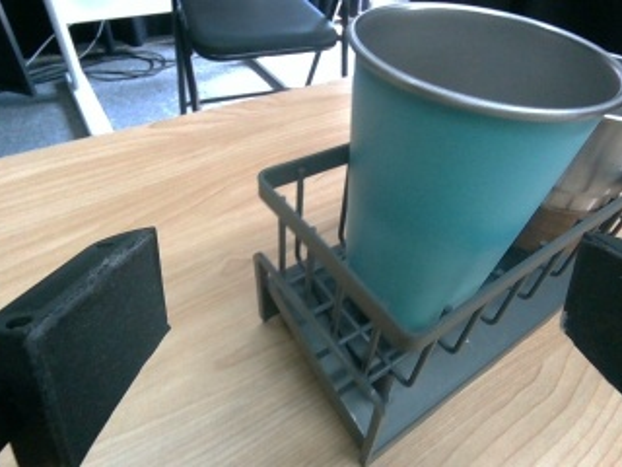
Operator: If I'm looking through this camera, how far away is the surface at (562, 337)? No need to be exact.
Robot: 24 cm or so.
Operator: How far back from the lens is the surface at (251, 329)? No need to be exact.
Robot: It's roughly 23 cm from the lens.
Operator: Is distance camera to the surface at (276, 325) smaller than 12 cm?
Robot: no
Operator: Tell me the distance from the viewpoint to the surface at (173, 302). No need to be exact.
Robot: Roughly 24 cm from the viewpoint.
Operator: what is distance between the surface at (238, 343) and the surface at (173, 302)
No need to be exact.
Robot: They're about 5 cm apart.
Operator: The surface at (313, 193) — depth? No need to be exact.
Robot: It's 32 cm away.
